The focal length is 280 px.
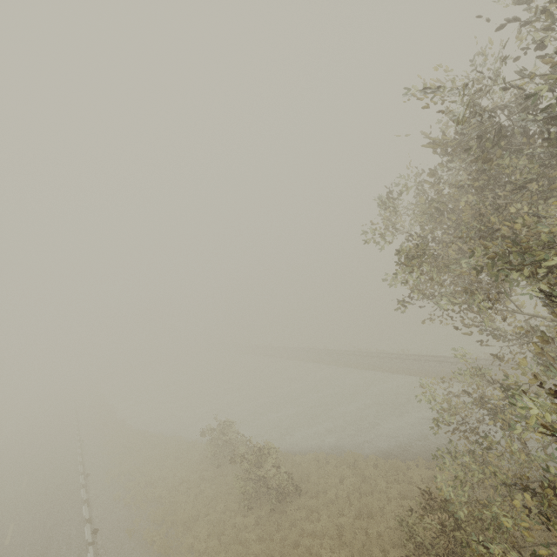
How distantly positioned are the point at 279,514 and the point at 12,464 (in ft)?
91.7

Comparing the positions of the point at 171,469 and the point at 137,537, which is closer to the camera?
the point at 137,537

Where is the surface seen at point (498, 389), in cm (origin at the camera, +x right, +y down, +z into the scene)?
(676, 341, 857)

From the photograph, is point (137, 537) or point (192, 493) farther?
point (192, 493)

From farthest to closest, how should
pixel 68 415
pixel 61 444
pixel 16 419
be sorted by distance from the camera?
pixel 16 419
pixel 68 415
pixel 61 444

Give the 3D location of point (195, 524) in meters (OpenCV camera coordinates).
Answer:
(-4.42, 13.06, 14.80)

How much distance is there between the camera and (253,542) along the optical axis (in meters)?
13.0

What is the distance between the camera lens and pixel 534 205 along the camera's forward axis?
615cm

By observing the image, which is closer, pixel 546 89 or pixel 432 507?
pixel 546 89

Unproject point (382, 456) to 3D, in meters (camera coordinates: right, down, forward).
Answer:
(6.48, 11.09, 17.36)

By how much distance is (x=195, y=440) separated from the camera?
2345cm

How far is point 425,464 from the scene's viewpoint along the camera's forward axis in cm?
1589

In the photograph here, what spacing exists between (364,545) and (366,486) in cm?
287

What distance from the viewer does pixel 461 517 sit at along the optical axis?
8539 millimetres

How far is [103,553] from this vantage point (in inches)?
544

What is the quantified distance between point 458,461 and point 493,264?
839 cm

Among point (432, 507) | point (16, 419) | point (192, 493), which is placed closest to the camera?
point (432, 507)
